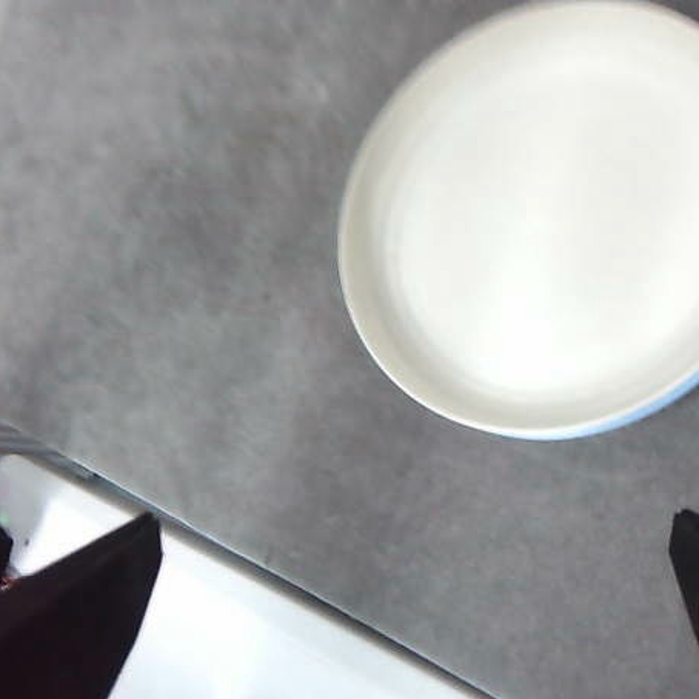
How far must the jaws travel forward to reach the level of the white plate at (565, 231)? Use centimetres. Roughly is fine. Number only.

23

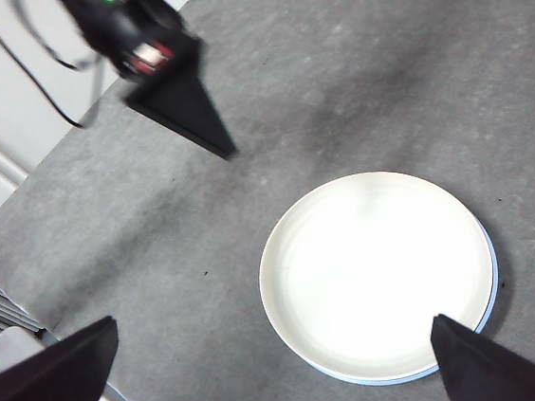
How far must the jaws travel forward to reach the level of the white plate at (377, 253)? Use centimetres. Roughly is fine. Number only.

27

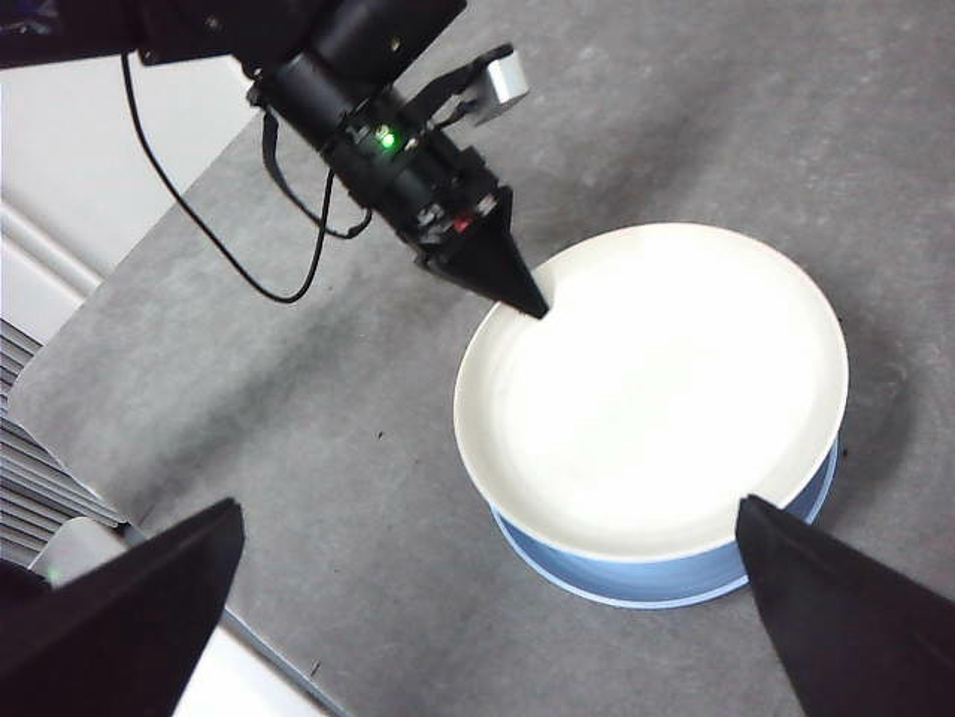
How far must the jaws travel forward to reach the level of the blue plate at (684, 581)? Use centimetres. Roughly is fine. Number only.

18

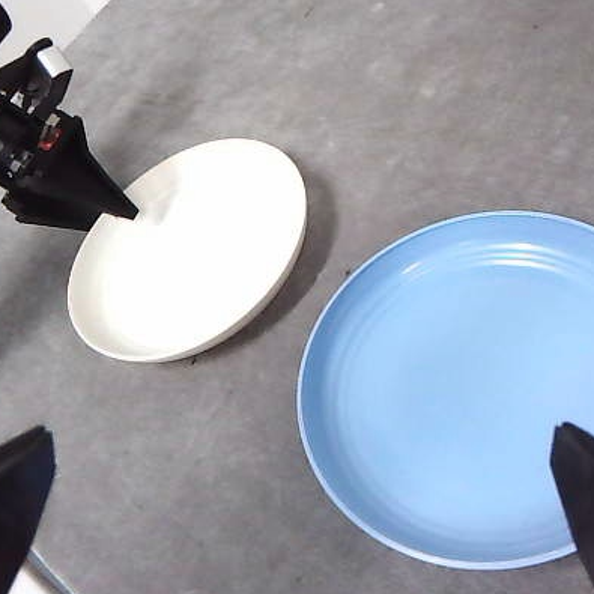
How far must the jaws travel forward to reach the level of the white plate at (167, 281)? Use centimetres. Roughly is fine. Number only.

37

